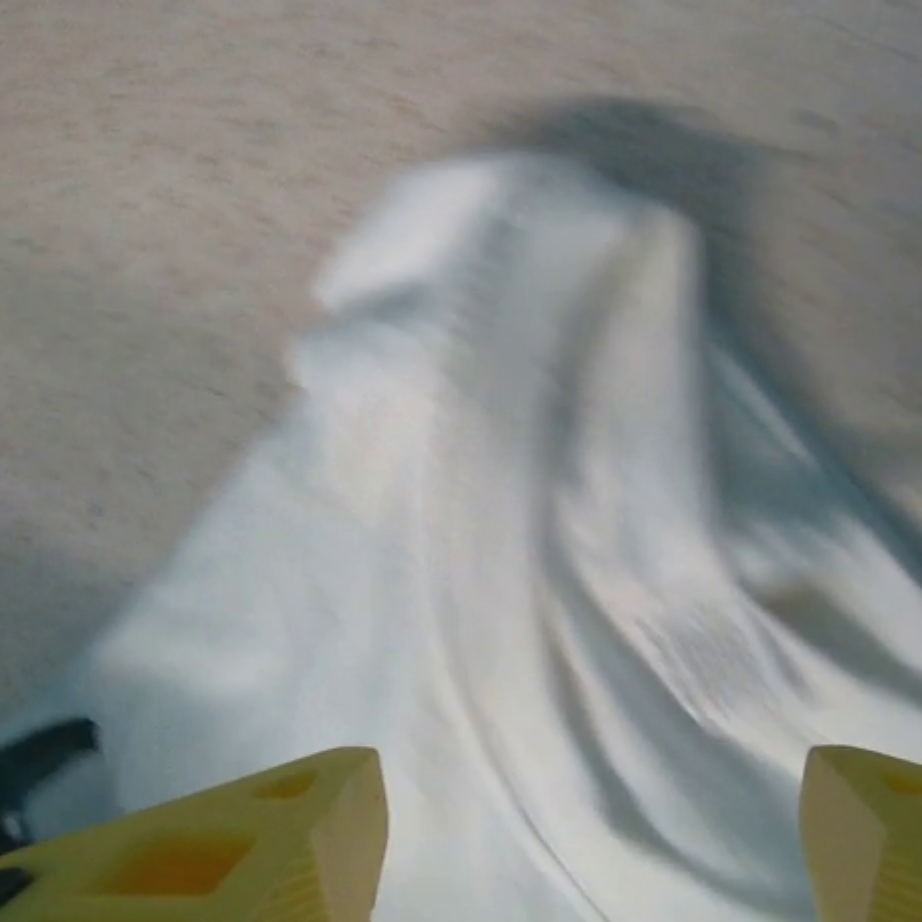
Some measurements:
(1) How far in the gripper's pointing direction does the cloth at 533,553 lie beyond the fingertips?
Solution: Roughly 88 millimeters.
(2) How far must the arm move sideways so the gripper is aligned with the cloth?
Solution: Left by 12 millimeters.
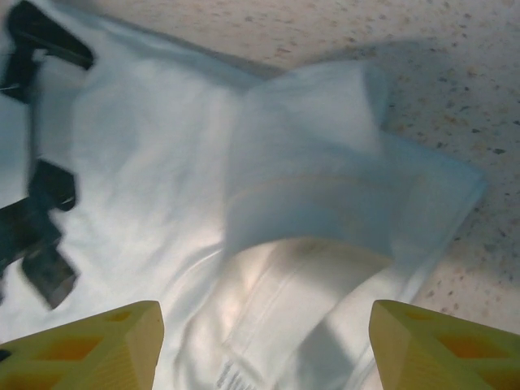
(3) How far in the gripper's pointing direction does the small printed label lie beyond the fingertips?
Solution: Roughly 27 millimeters.
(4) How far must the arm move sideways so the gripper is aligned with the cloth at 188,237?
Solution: Left by 38 millimeters.
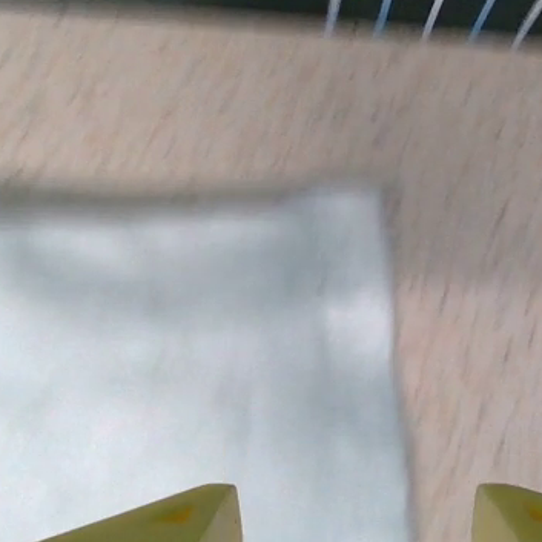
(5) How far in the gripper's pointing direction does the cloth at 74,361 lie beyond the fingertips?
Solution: Roughly 85 millimeters.
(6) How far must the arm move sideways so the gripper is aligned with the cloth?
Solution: Left by 85 millimeters.
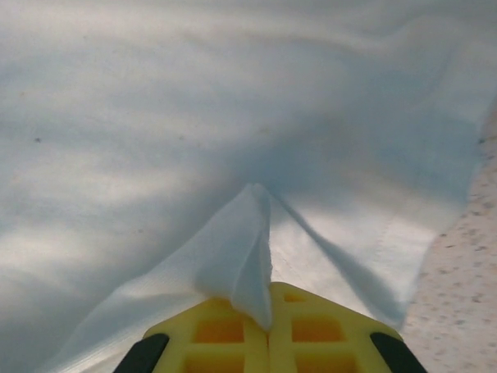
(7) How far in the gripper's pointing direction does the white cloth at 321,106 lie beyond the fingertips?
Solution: Roughly 56 millimeters.
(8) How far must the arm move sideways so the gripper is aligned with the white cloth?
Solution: Right by 21 millimeters.
